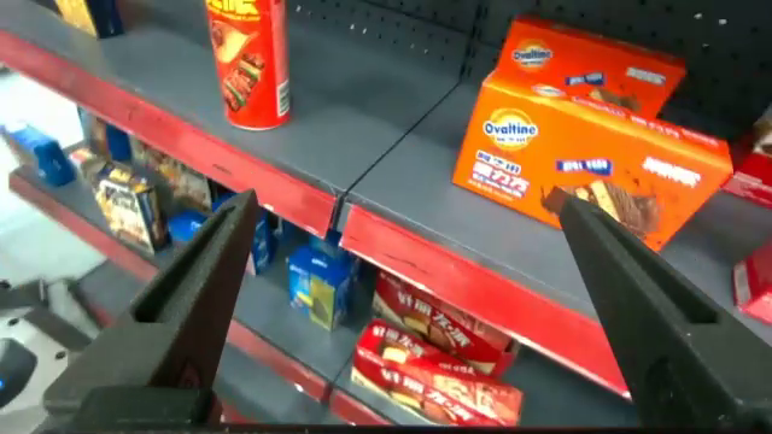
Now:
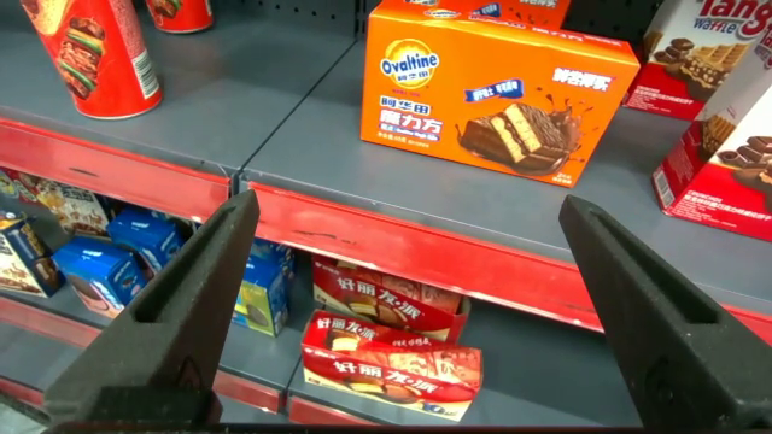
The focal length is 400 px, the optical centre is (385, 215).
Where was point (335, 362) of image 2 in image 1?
[383, 369]
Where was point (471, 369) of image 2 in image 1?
[509, 408]
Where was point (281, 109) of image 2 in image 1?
[386, 141]
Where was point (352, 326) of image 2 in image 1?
[404, 339]
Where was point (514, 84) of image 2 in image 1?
[604, 164]
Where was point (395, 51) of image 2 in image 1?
[499, 116]
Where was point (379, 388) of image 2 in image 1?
[417, 403]
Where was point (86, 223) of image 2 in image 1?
[193, 196]
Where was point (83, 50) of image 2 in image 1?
[245, 76]
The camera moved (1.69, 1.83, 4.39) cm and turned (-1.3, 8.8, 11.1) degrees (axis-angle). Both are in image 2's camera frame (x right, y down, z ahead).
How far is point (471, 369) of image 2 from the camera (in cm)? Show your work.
Match in image 1: (509, 408)
Lens distortion: small
With the camera's turn undone = (509, 408) rotated by (1.3, -8.8, -11.1) degrees = (475, 369)
Parallax in x = 475 - 471 = 4 px, too small to triangulate
Depth ≈ 53.2 cm
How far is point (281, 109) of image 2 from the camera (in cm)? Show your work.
Match in image 1: (386, 141)
Lens distortion: small
With the camera's turn undone = (386, 141) rotated by (1.3, -8.8, -11.1) degrees = (309, 138)
Parallax in y = 138 - 109 = 29 px
Pixels from centre = 138 - 215 = -77 px
Depth = (focal length · move down - pixels from centre · move ahead) / parallax = (400 · 1.83 - (-77) · 4.39) / 29 = (732 - (-338.03)) / 29 = 1070.03 / 29 = 36.9 cm
